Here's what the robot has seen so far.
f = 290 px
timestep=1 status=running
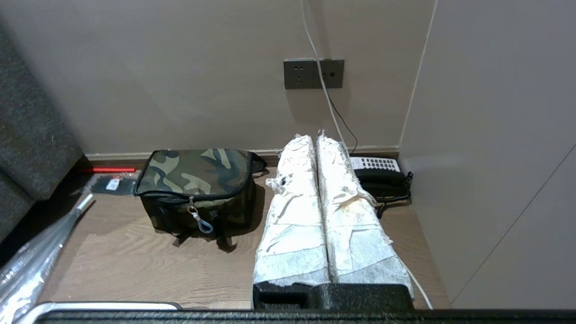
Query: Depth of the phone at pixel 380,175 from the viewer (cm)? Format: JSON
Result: {"answer_cm": 94.3}
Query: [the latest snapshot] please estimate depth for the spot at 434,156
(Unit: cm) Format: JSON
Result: {"answer_cm": 77.4}
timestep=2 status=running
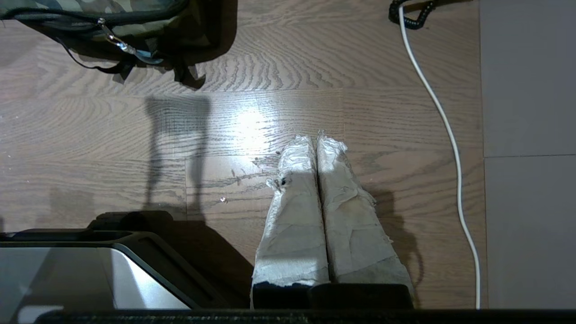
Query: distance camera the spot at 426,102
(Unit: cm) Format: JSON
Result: {"answer_cm": 57.4}
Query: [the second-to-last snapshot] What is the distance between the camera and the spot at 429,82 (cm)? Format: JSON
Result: {"answer_cm": 78.4}
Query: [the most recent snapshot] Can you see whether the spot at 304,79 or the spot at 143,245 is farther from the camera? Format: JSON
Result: {"answer": "spot at 304,79"}
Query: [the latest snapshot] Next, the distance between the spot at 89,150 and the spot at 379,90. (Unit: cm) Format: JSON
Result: {"answer_cm": 60.9}
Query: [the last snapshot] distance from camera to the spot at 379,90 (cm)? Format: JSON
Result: {"answer_cm": 57.9}
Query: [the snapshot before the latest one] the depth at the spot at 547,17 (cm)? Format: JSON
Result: {"answer_cm": 41.9}
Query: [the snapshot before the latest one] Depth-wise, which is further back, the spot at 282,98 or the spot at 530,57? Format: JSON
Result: {"answer": "spot at 282,98"}
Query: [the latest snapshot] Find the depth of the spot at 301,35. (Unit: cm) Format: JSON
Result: {"answer_cm": 58.6}
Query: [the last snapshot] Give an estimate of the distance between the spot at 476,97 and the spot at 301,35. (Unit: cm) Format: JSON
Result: {"answer_cm": 36.8}
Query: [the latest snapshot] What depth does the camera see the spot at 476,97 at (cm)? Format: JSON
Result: {"answer_cm": 56.8}
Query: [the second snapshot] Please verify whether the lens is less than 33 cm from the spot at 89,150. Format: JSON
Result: {"answer": false}
